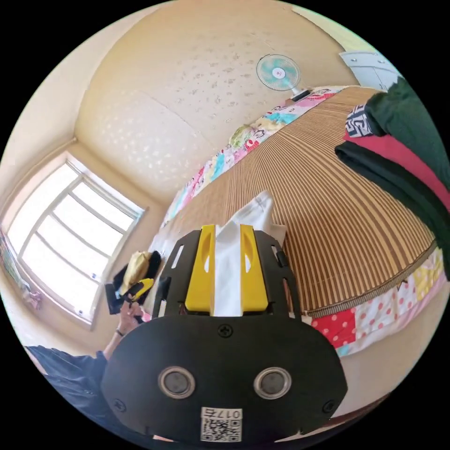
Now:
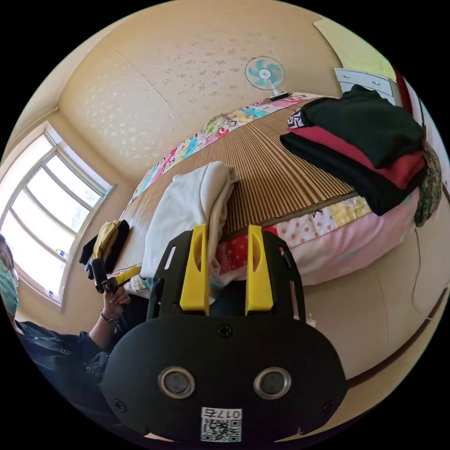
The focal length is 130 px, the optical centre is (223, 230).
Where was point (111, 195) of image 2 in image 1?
[143, 218]
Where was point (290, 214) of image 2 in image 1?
[373, 290]
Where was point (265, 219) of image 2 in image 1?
[340, 297]
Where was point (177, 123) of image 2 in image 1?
[201, 140]
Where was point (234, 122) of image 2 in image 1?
[262, 132]
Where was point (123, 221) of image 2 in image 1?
[155, 252]
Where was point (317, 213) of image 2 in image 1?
[402, 285]
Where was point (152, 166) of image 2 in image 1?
[182, 187]
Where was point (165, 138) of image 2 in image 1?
[191, 158]
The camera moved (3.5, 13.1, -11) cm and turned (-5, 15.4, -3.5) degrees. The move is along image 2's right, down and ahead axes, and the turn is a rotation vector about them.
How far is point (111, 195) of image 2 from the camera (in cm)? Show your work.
In image 1: (143, 218)
Lens distortion: too large to triangulate
Depth by eye: about 172.4 cm
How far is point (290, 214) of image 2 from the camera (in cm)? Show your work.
In image 1: (373, 290)
Lens distortion: too large to triangulate
Depth by eye: about 28.0 cm
